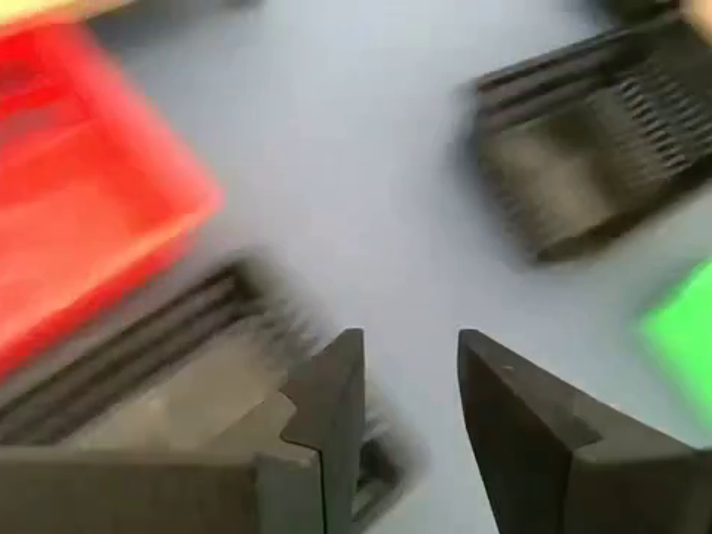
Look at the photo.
How far does the red basket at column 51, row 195 lie from the point of view of this shot? (Unit: cm) Answer: I'd estimate 22.6 centimeters.
Which way must you shift to be aligned with the red basket: left or right? Answer: Looks like left.
Should the arm shift up or down, in the image from its camera, to be aimed at the red basket? Answer: Up, in its own frame.
